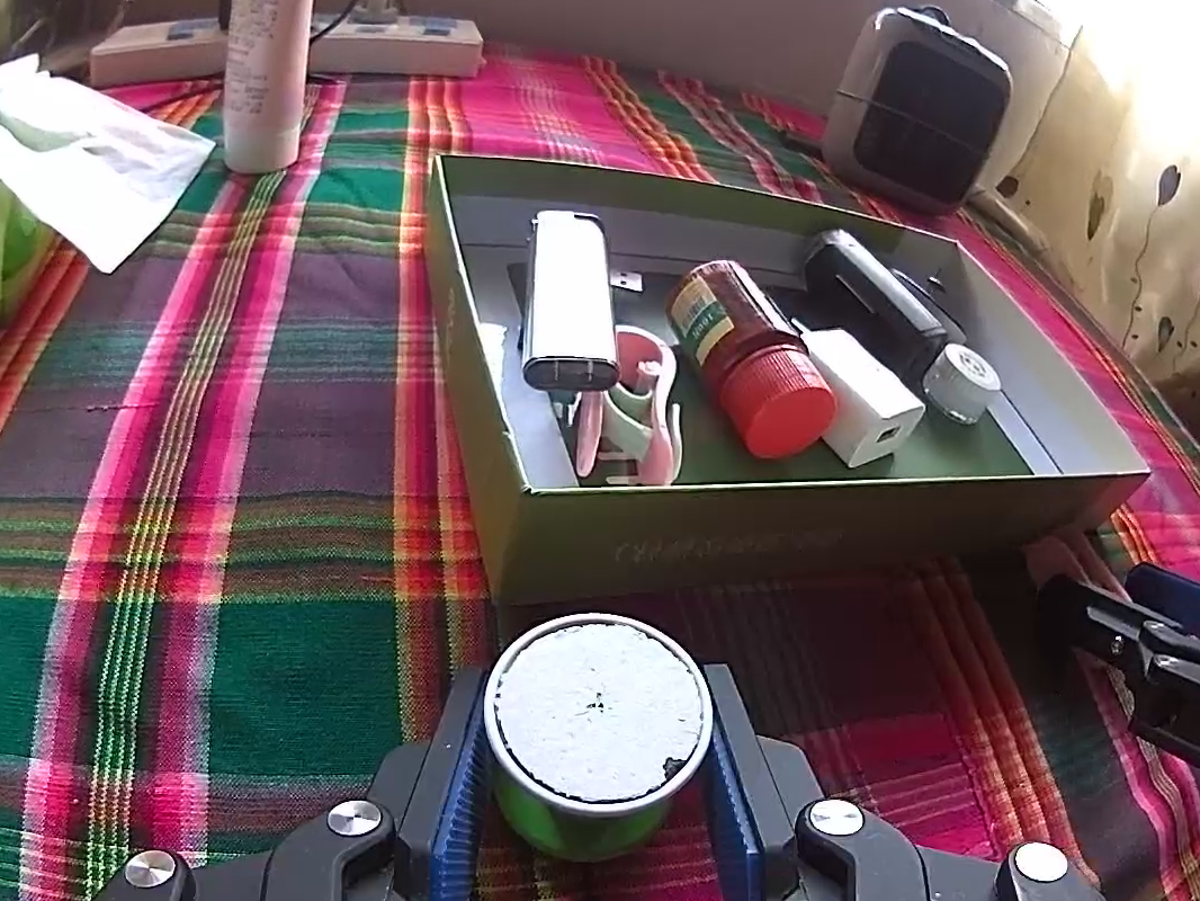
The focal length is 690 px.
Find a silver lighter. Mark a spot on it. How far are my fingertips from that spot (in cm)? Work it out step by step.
Where the fingertips would meet: pixel (588, 687), depth ~ 13.1 cm
Silver lighter: pixel (571, 303), depth ~ 16.9 cm
Forward = object depth - fingertip depth = 16.9 - 13.1 = 3.8 cm
Right of the fingertips ~ -0.4 cm
Down from the fingertips ~ -8.6 cm
Distance = sqrt(forward**2 + right**2 + down**2) = sqrt(3.8**2 + (-0.4)**2 + (-8.6)**2) = 9.4 cm
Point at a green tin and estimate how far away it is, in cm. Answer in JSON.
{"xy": [592, 755], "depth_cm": 9.6}
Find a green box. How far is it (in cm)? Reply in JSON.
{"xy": [817, 529], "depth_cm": 14.9}
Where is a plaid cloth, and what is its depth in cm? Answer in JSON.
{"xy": [141, 587], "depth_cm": 12.3}
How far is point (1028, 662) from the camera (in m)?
0.170
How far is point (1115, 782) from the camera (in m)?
0.149
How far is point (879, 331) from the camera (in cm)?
23.4
